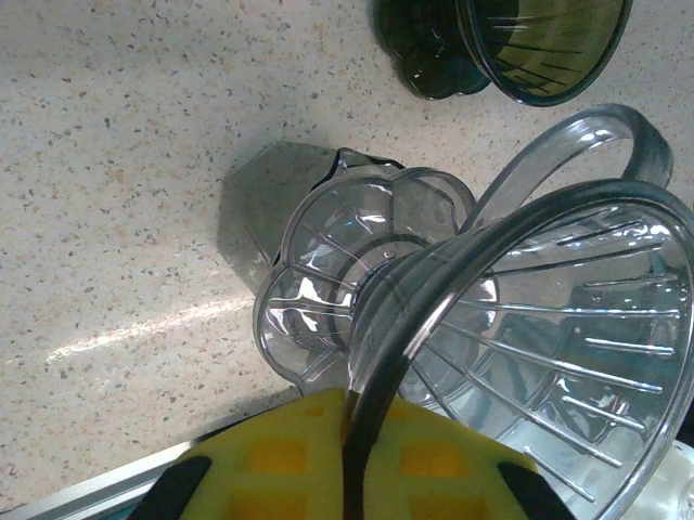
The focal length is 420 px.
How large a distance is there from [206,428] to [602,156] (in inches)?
14.54

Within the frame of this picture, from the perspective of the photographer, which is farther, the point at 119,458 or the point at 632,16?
the point at 632,16

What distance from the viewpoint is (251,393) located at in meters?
0.267

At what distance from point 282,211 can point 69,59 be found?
12.0 cm

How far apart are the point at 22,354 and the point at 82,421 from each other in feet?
0.162

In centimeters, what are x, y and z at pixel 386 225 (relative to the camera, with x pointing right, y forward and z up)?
(1.5, 15.5, 1.2)

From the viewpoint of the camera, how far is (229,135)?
0.219 metres

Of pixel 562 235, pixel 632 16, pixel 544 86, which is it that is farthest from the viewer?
pixel 632 16

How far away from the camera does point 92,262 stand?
207 millimetres

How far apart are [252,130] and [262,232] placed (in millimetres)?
56

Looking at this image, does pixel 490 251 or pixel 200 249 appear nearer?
pixel 490 251

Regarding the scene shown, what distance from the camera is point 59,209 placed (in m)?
0.195

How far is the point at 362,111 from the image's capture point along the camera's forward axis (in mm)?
248

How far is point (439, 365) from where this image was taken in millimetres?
154

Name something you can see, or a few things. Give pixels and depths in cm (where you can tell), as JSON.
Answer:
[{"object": "table", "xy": [108, 163], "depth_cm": 19.8}, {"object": "clear dripper", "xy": [564, 325]}, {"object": "green dripper", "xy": [510, 49], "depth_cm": 24.1}]

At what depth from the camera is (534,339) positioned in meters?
0.153

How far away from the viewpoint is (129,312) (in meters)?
0.221

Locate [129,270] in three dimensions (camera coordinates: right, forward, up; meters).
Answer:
(-0.112, 0.216, -0.006)
